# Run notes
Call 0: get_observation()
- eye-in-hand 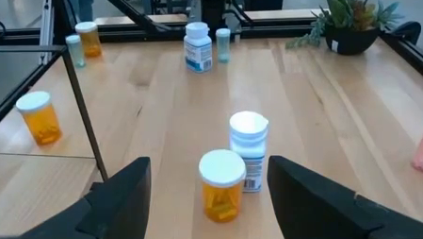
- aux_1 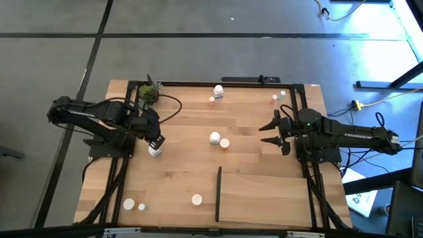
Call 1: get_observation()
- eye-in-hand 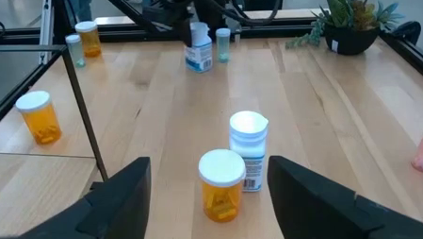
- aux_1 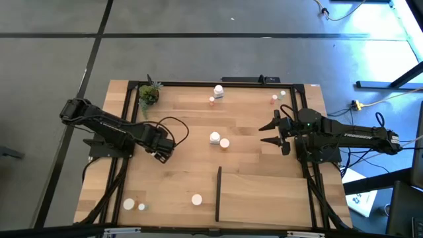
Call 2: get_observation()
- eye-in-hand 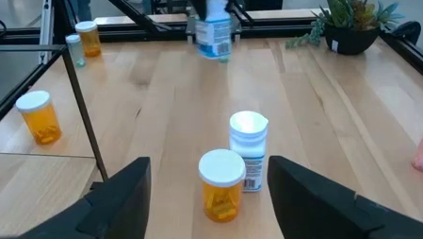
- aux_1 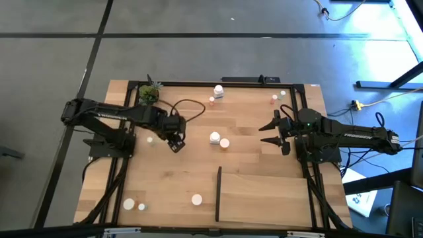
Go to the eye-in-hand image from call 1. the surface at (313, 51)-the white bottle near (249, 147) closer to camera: the white bottle near (249, 147)
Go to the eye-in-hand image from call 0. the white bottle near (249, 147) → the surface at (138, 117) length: 222 millimetres
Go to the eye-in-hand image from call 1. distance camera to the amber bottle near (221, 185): 283 millimetres
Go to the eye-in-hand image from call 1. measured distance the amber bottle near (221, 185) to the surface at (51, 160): 200 millimetres
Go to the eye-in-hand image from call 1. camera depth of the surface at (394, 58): 611 millimetres
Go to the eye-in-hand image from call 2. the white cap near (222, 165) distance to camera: 296 millimetres
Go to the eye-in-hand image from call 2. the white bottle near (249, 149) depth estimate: 319 millimetres
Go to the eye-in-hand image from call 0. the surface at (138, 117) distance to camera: 474 millimetres
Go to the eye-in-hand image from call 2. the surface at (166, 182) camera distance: 367 millimetres
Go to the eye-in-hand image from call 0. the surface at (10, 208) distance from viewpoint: 281 millimetres
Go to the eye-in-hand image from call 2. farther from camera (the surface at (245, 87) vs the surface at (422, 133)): the surface at (245, 87)
